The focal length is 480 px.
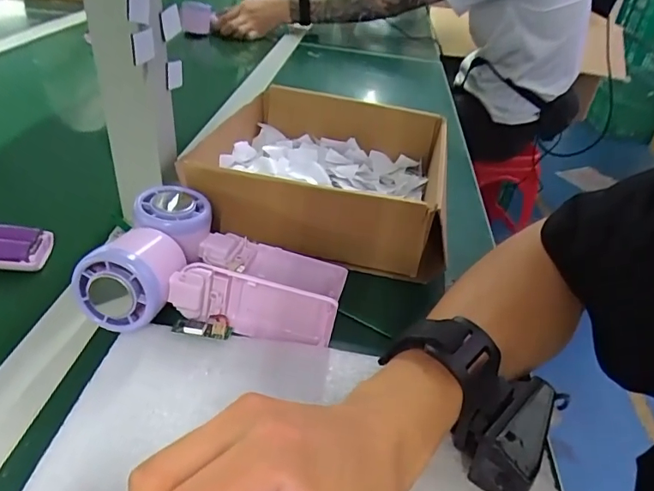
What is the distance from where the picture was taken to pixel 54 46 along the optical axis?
0.75 meters

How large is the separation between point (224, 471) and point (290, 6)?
1.01 m

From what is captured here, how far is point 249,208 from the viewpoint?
0.39m

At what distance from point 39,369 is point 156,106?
207 mm

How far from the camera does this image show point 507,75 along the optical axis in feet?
3.97

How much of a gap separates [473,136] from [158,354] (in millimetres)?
1169

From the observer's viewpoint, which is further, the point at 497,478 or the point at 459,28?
the point at 459,28

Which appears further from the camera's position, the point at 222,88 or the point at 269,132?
the point at 222,88

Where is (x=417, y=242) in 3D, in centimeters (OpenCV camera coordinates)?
(7.1, -0.2, 38.1)

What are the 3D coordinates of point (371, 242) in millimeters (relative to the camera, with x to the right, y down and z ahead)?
(36, -2, 392)

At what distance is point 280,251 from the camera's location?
384 mm

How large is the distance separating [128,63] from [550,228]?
1.039ft

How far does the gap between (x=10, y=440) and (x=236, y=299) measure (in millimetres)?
149

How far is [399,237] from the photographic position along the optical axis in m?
0.38

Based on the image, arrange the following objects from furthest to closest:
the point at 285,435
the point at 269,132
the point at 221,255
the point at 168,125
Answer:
1. the point at 269,132
2. the point at 168,125
3. the point at 221,255
4. the point at 285,435

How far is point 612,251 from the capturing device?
272 mm

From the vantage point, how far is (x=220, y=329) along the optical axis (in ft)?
1.04

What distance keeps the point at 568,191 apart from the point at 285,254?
236.5cm

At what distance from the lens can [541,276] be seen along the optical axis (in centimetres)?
31.1

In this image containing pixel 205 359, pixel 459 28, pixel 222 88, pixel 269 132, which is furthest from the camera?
pixel 459 28

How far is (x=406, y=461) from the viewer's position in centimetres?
21.4

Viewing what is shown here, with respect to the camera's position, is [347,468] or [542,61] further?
[542,61]

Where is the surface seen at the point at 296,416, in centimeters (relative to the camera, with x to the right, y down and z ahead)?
(-1.3, 7.1, 20.0)
